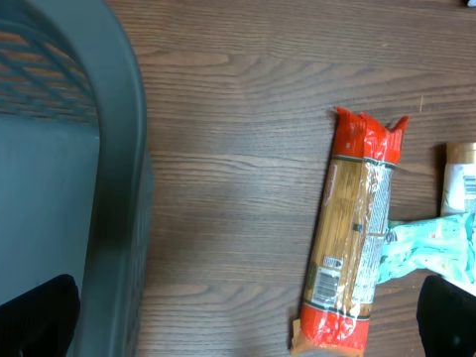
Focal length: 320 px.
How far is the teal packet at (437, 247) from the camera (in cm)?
37.7
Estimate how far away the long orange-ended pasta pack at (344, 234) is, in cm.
35.9
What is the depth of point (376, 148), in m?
0.357
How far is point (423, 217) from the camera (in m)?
0.420
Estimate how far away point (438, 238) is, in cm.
38.4
